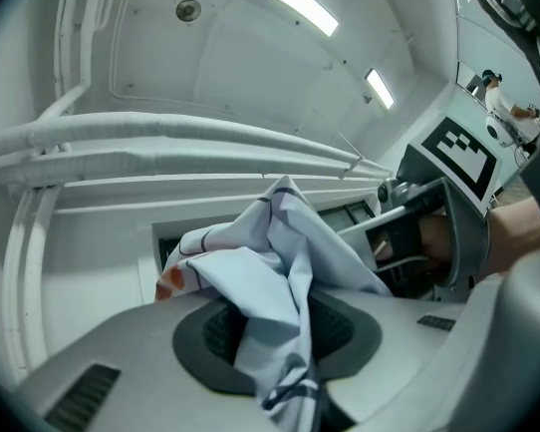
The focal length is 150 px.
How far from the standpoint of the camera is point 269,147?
0.90 metres

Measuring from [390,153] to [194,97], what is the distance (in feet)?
13.19

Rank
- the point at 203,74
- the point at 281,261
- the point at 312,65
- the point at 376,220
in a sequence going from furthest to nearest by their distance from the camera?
the point at 312,65 > the point at 203,74 > the point at 281,261 > the point at 376,220

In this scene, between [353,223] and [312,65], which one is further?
[353,223]

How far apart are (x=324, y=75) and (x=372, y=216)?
9.064 feet

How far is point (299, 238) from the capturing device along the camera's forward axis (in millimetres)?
100

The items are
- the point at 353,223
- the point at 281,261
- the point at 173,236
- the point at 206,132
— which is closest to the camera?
the point at 281,261

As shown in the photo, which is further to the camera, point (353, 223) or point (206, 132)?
point (353, 223)

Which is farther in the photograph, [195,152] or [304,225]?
[195,152]

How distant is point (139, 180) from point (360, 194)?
296.8 cm

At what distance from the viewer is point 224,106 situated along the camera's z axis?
1.58m

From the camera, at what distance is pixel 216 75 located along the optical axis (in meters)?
1.21

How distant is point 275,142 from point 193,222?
2.485 feet

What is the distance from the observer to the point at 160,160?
0.65 meters

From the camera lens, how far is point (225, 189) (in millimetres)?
1137

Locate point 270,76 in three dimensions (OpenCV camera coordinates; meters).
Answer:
(0.008, -1.745, 1.429)

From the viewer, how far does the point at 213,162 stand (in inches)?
32.10

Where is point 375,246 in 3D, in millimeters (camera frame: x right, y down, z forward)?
(64, 20, 81)

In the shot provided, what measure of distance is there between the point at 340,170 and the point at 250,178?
3.748 feet

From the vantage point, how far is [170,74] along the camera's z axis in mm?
988

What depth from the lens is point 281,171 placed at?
117.5 cm

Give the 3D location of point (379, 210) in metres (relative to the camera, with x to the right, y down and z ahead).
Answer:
(2.279, -0.081, 2.754)

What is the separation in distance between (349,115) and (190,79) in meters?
2.86
